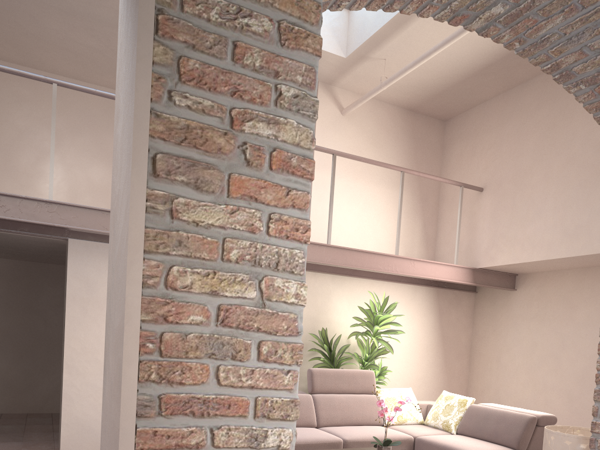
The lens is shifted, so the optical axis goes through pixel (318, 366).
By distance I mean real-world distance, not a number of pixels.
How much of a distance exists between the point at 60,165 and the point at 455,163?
4.99 metres

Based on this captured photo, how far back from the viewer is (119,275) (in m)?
1.28

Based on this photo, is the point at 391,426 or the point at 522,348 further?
the point at 522,348

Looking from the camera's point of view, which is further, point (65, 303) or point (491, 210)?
point (491, 210)

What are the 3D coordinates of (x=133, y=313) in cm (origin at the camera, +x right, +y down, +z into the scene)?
(-41, -12, 119)

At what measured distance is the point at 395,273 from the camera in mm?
5950

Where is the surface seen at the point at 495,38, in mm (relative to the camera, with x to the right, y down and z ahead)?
(701, -1297, 2098)

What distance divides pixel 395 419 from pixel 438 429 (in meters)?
0.45

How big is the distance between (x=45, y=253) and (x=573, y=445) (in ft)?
19.0

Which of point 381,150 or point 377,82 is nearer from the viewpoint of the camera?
point 377,82

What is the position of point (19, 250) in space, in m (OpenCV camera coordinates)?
(-3.36, -1.31, 5.97)

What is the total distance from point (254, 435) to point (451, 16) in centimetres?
173

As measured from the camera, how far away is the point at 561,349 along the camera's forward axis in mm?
6200

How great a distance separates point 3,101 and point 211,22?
653cm

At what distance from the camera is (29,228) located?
489 cm

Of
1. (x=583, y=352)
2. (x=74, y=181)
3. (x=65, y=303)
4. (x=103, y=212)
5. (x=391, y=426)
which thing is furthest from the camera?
(x=74, y=181)

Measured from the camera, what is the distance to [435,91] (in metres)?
6.28

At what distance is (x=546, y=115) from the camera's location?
5.68 meters

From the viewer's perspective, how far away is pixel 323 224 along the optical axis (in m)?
6.40

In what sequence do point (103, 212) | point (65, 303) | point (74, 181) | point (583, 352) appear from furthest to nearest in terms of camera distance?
1. point (74, 181)
2. point (583, 352)
3. point (65, 303)
4. point (103, 212)

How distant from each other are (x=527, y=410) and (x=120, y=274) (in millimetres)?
4498

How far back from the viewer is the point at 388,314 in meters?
5.83

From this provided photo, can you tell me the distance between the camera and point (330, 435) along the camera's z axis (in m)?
4.77
